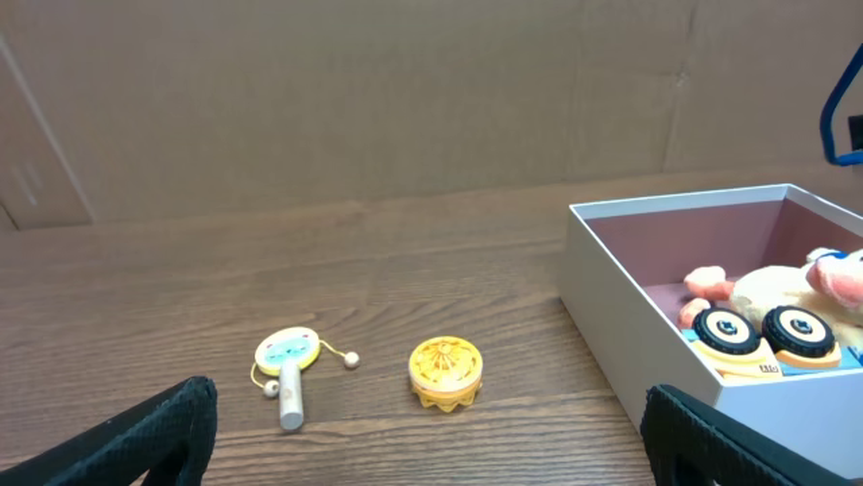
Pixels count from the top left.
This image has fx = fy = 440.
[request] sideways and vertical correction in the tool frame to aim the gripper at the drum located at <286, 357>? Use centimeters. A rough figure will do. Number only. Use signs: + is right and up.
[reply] (-11, -15)
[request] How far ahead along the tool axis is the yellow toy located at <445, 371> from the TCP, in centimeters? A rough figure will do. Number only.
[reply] 16
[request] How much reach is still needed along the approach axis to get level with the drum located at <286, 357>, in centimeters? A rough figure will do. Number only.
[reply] 19
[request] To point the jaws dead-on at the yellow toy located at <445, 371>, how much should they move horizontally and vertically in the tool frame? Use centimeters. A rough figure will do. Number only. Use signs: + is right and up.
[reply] (1, -14)
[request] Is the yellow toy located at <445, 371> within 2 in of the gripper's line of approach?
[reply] no
